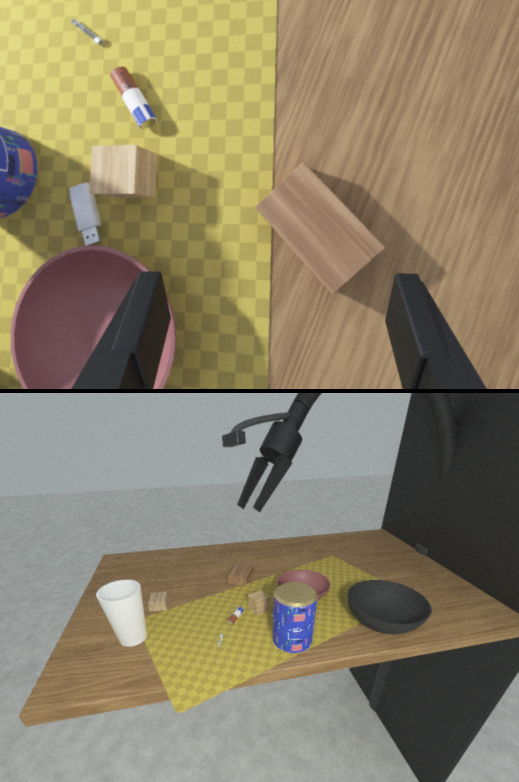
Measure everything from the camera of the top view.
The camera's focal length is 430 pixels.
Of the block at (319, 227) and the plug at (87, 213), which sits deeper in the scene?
The plug, I'd say.
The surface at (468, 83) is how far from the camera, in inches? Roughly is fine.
Somewhere near 11 in.
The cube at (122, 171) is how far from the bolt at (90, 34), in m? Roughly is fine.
My estimate is 0.13 m.
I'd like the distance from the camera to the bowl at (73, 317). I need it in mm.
It's 326 mm away.
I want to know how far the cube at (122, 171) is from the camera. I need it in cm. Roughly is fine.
30 cm from the camera.
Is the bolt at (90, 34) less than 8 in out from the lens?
No.
